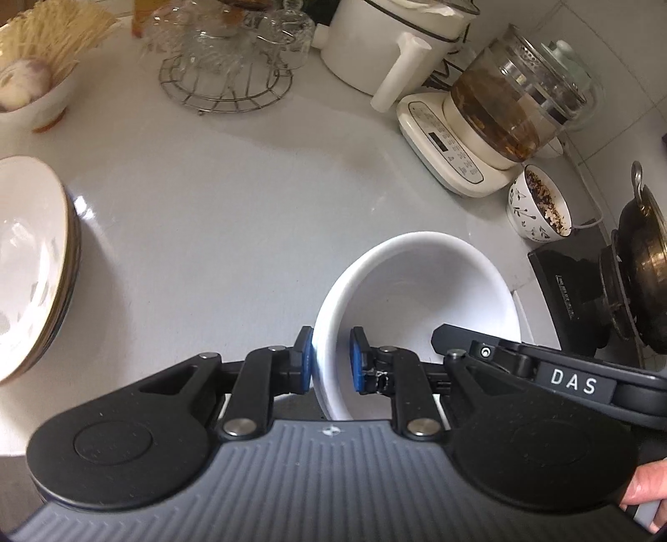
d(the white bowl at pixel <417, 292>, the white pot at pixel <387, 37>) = 316 mm
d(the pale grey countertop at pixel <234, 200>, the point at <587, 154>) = 919 mm
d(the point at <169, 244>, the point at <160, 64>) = 260 mm
